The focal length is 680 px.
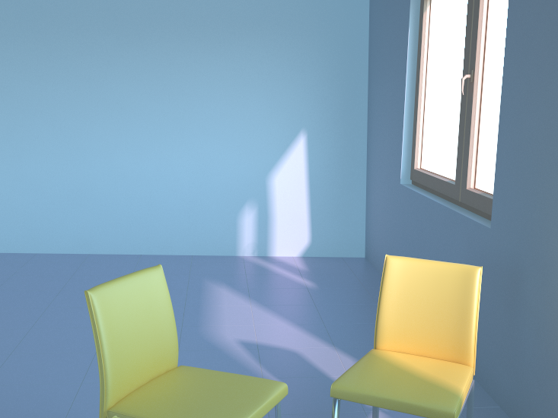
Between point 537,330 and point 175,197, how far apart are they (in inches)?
130

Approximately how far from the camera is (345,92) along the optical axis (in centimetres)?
528

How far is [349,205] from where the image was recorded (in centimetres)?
532

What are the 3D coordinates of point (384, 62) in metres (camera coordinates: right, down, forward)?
(0.75, -1.04, 4.77)

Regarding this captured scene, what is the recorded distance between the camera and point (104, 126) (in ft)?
16.8

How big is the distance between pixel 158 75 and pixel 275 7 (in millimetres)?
1042

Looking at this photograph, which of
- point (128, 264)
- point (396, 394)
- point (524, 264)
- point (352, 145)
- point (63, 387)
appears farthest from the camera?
point (352, 145)

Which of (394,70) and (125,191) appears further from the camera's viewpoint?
(125,191)

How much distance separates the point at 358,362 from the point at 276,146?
317 cm

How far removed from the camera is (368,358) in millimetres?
2285

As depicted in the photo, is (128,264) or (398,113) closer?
(398,113)

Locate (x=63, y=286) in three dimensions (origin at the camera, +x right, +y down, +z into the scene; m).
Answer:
(-1.37, 0.50, 4.38)

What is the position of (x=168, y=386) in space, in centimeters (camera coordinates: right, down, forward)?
(-33, 54, 206)

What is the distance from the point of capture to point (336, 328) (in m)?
3.69

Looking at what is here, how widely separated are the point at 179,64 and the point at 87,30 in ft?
2.31

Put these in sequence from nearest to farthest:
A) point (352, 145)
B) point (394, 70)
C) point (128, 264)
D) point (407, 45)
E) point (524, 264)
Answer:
1. point (524, 264)
2. point (407, 45)
3. point (394, 70)
4. point (128, 264)
5. point (352, 145)

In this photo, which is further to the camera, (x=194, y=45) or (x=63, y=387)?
(x=194, y=45)

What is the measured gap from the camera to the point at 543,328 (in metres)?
2.40

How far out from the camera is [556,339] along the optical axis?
230cm

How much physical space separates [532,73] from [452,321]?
3.27 feet

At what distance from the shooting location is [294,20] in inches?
206

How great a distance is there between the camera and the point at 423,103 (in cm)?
415

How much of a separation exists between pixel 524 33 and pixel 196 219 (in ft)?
10.5
